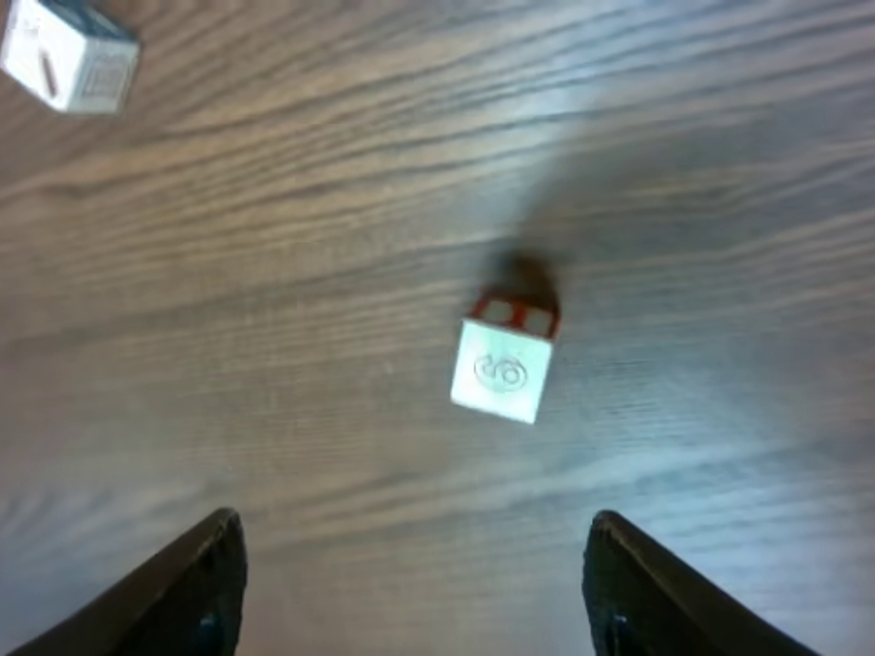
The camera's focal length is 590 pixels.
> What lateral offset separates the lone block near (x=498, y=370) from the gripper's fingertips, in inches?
Right: 1.1 inches
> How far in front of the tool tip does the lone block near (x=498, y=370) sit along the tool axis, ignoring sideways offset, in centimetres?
About 9.3 centimetres
